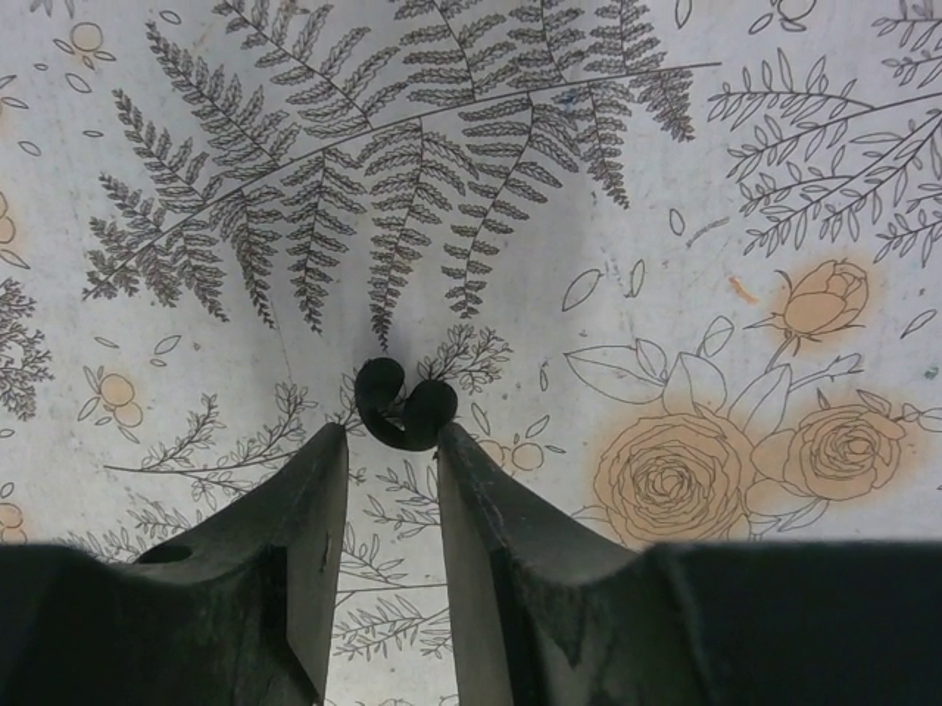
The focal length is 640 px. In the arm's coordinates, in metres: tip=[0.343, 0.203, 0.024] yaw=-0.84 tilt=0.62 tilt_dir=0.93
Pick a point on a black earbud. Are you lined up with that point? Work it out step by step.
Black earbud: pixel (429, 408)
Spot straight below the gripper: (401, 413)
Gap right in the picture ≈ 0.007 m
Gap up in the picture ≈ 0.002 m
Picture right, in the arm's axes = (cos(yaw), sin(yaw)) = (cos(-0.84), sin(-0.84)) = (0.667, -0.745)
Picture up, in the arm's axes = (-sin(yaw), cos(yaw)) = (0.745, 0.667)
Move = gap right * picture right + gap up * picture up = 0.007 * (0.667, -0.745) + 0.002 * (0.745, 0.667) = (0.006, -0.004) m
Target = tip + move = (0.343, 0.203) + (0.006, -0.004) = (0.349, 0.199) m
Distance to move = sqrt(0.006^2 + (-0.004)^2) = 0.007 m
Lined up (within 0.02 m)? 0.007 < 0.02, so yes
